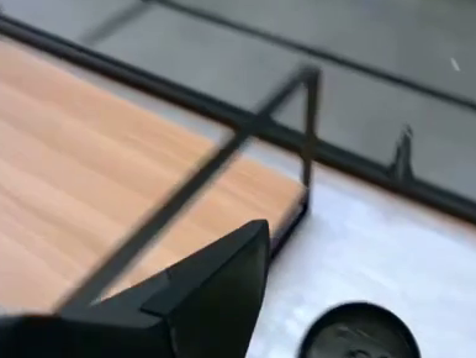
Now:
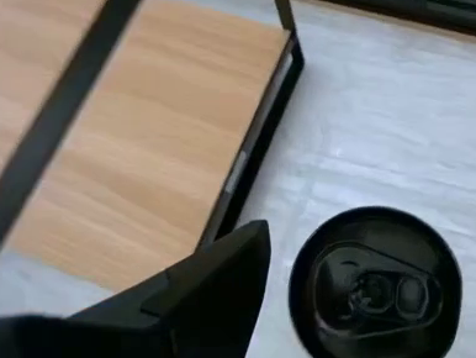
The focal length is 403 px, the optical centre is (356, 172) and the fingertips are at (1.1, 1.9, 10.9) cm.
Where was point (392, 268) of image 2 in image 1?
[372, 348]
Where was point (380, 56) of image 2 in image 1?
[369, 217]
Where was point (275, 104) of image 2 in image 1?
[280, 240]
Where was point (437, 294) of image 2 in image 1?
out of view
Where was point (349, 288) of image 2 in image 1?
out of view
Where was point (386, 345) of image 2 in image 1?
out of view
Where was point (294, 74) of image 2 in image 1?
[297, 220]
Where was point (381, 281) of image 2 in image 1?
[363, 357]
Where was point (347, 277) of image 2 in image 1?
[337, 349]
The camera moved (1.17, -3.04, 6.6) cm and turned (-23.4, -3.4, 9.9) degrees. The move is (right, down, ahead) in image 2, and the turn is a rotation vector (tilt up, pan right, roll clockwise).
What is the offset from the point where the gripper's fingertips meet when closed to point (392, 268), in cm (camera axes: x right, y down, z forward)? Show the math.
Match in image 1: (372, 348)
Lens distortion: small
Corrected for the turn = (372, 348) rotated by (23.4, 3.4, -9.9) degrees = (408, 168)
Disparity in y = 168 - 268 = -100 px
Pixels from centre = 168 - 172 = -4 px
Depth = (focal length * move down - pixels from centre * move ahead) / disparity = (403 * (-3.04) - (-4) * 6.6) / (-100) = (-1225.12 - (-26.4)) / (-100) = -1198.72 / (-100) = 12.0 cm
Right of the camera = (x - centre x) * depth / focal length = (392 - 356) * 12.0 / 403 = 1.1 cm
Down from the camera = (y - centre y) * depth / focal length = (268 - 172) * 12.0 / 403 = 2.9 cm
Offset = (right, down, depth) - fingertips = (1.1, 2.9, 12.0) - (1.1, 1.9, 10.9) = (0.0, 1.0, 1.1) cm
Between the fingers? maybe
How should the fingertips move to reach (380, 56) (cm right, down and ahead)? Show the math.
Match in image 1: (369, 217)
Lens distortion: small
Corrected for the turn = (369, 217) rotated by (23.4, 3.4, -9.9) degrees = (387, 44)
Disparity in y = 44 - 56 = -12 px
Pixels from centre = 44 - 172 = -128 px
Depth = (focal length * move down - pixels from centre * move ahead) / disparity = (403 * (-3.04) - (-128) * 6.6) / (-12) = (-1225.12 - (-844.8)) / (-12) = -380.32 / (-12) = 31.7 cm
Right of the camera = (x - centre x) * depth / focal length = (380 - 356) * 31.7 / 403 = 1.9 cm
Down from the camera = (y - centre y) * depth / focal length = (56 - 172) * 31.7 / 403 = -9.1 cm
Offset = (right, down, depth) - fingertips = (1.9, -9.1, 31.7) - (1.1, 1.9, 10.9) = (0.8, -11.0, 20.8) cm
Between the fingers? no
